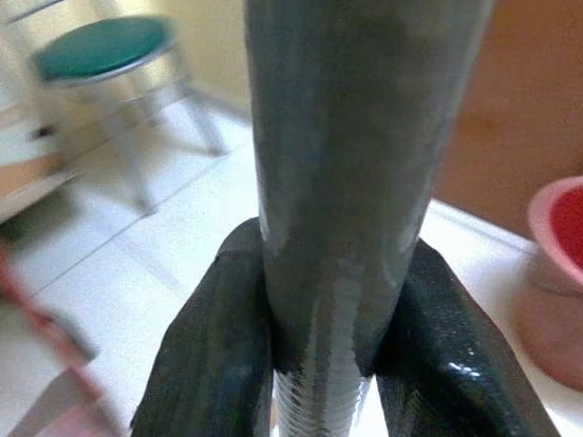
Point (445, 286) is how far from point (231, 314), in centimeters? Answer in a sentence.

The straight-line distance between point (231, 314) and point (445, 286) is 3.3 cm.

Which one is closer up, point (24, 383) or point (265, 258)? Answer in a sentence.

Looking at point (24, 383) and point (265, 258), what sits nearer the lens is point (265, 258).

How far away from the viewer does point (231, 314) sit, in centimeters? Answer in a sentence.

The camera sees point (231, 314) at a depth of 6.2 cm.

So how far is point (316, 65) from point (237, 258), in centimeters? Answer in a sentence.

Point (316, 65) and point (237, 258) are 3.5 cm apart.

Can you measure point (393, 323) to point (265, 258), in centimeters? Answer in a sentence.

Point (393, 323) and point (265, 258) sit about 2.4 cm from each other.

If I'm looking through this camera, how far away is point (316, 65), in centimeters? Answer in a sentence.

The z-distance from the camera to point (316, 65) is 4.8 cm.

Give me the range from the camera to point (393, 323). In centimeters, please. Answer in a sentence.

In camera coordinates, point (393, 323) has a depth of 6.9 cm.

